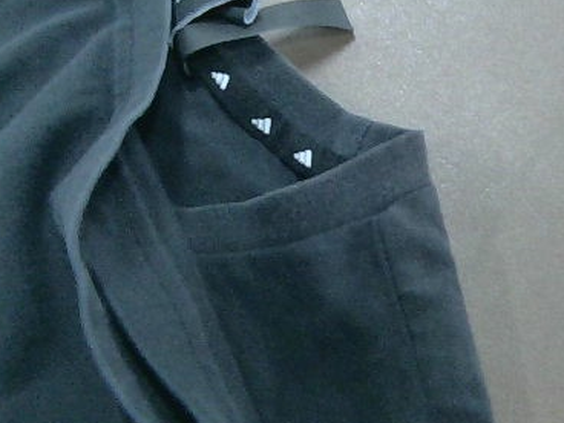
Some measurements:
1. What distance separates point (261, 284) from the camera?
19.1 cm
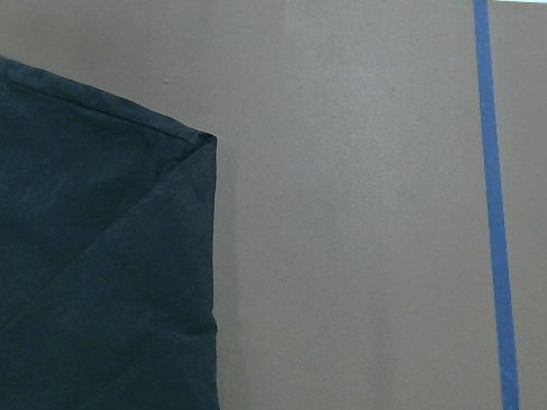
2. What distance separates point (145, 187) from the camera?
32.4 cm
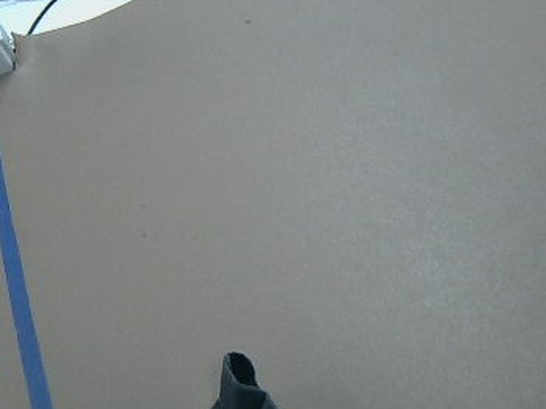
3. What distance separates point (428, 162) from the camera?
37.9 cm
